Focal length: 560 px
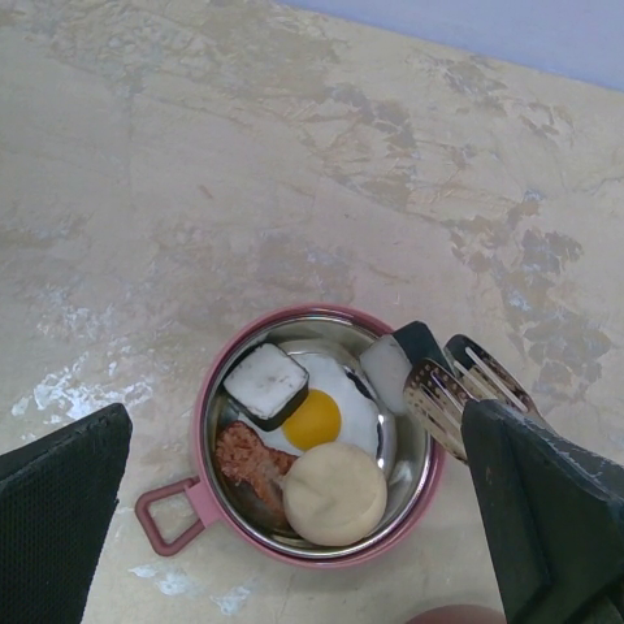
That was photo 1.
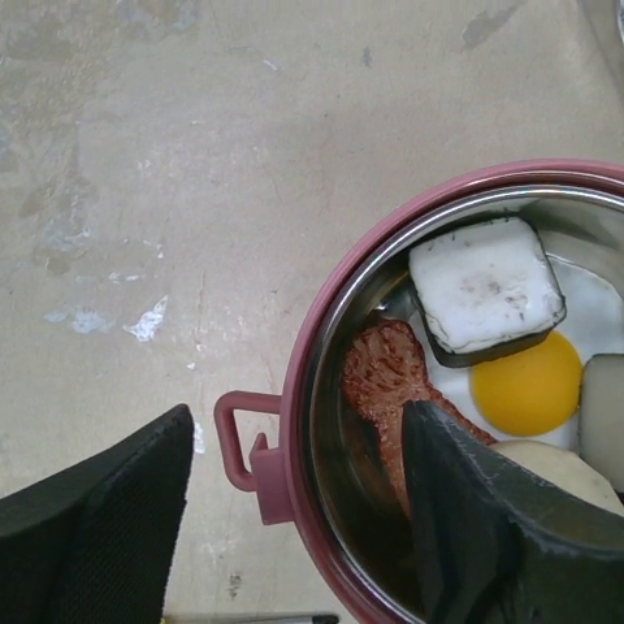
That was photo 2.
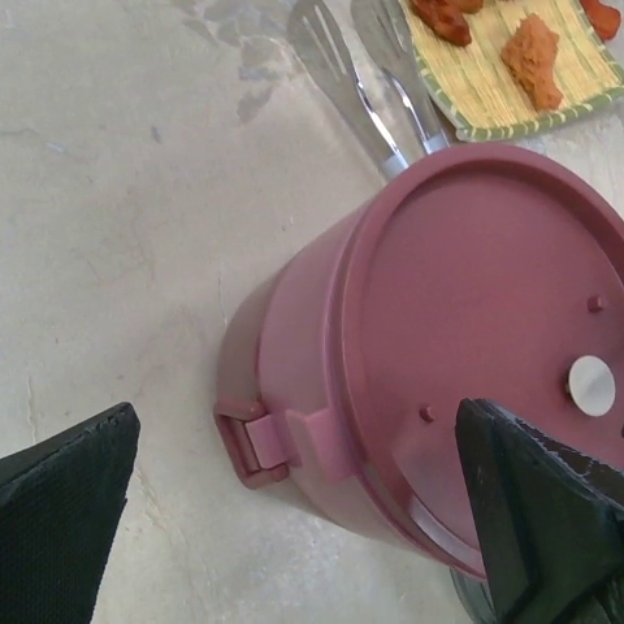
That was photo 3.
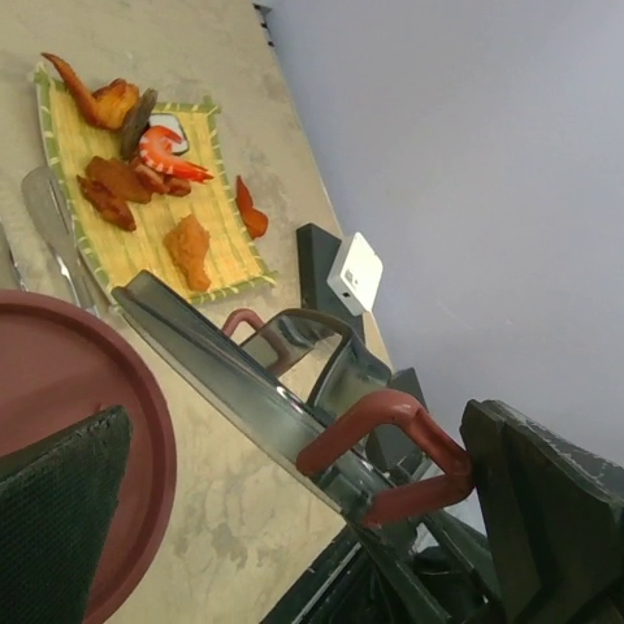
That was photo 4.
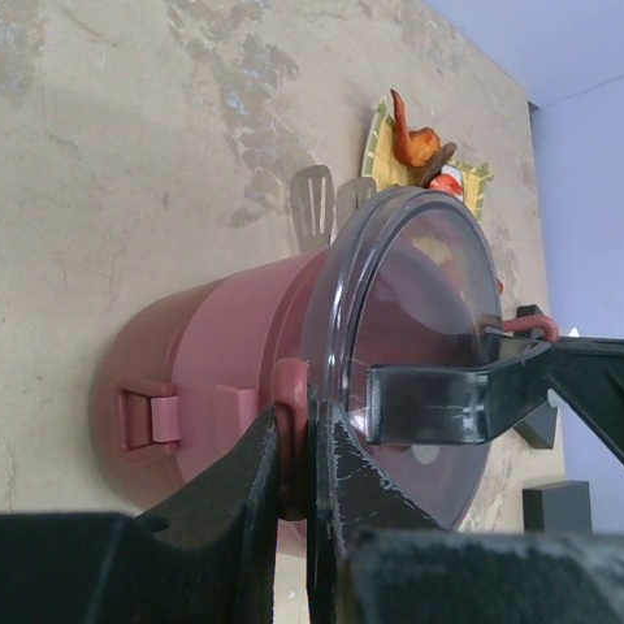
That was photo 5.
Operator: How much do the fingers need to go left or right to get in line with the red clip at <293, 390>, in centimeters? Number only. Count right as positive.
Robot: -0.3
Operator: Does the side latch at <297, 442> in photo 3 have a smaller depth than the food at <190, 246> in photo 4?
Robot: Yes
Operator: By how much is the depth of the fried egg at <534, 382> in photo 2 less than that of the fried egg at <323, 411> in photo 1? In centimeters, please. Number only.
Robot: 16.8
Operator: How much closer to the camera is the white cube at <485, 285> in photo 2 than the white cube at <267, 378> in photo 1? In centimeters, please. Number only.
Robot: 16.3
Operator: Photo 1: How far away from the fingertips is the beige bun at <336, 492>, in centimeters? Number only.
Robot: 17.1
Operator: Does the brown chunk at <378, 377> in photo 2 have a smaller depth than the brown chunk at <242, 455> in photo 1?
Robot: Yes
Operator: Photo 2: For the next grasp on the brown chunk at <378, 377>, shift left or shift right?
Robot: right
